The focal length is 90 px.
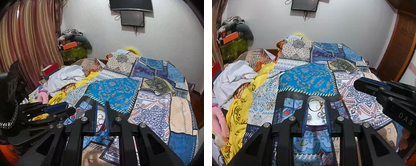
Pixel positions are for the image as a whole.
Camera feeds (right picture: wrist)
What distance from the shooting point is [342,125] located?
0.227ft

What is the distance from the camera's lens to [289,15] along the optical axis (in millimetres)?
1018

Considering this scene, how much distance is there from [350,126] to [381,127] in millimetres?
203

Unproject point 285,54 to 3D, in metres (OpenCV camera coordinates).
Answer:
(-0.205, -0.198, 0.559)

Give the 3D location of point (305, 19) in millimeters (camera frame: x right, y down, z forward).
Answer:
(-140, -1016, 1110)

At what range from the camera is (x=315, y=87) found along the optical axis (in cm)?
32.3

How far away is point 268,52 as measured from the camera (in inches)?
31.84

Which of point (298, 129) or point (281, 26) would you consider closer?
point (298, 129)

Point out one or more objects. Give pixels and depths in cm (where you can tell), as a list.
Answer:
- gold ring [316, 104]
- white tray [315, 122]: 19.5 cm
- patchwork bedspread [308, 80]: 33.8 cm

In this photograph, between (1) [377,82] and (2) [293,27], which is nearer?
(1) [377,82]

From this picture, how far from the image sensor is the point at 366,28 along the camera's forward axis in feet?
3.974

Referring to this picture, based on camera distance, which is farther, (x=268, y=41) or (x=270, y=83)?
(x=268, y=41)

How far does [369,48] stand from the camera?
1.544 m

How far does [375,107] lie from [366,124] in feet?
0.785

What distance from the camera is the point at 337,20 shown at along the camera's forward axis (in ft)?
3.741

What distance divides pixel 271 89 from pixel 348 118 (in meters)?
0.258

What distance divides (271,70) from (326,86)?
1.114 ft

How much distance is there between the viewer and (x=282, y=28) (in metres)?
1.149
